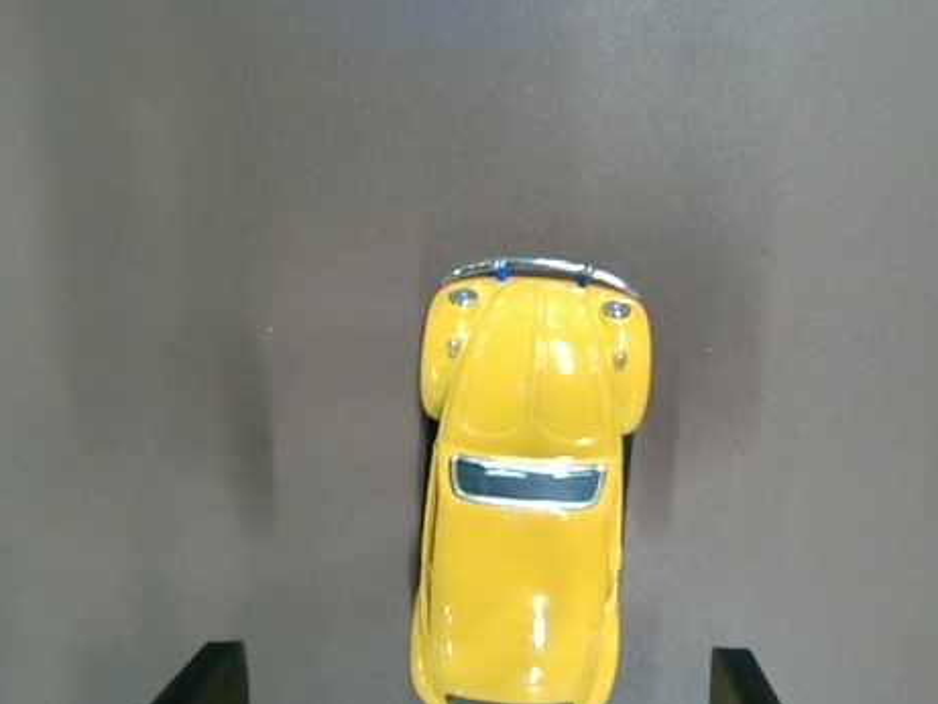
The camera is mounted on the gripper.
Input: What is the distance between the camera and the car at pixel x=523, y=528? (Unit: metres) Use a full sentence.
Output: The camera sees the car at pixel x=523, y=528 at a depth of 0.152 m.
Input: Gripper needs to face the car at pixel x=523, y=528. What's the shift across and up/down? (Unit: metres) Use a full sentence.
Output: The end effector points straight at the car at pixel x=523, y=528 after shifting 0.008 m right and 0.032 m up.
